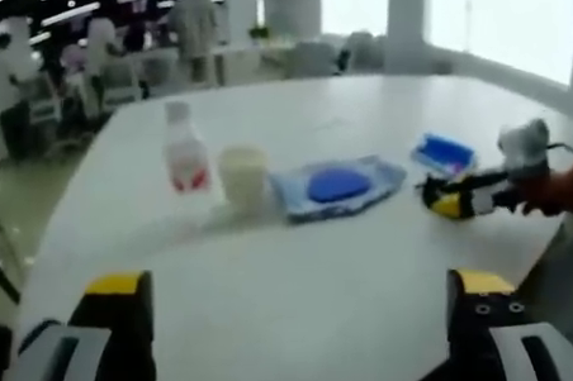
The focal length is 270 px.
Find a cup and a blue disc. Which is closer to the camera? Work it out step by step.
Cup: pixel (241, 165), depth ≈ 34.1 cm
Blue disc: pixel (331, 184), depth ≈ 42.6 cm
Comparison: 34.1 < 42.6
Closer: cup
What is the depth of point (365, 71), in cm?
234.1
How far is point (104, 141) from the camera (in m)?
0.629
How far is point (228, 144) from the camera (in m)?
0.589
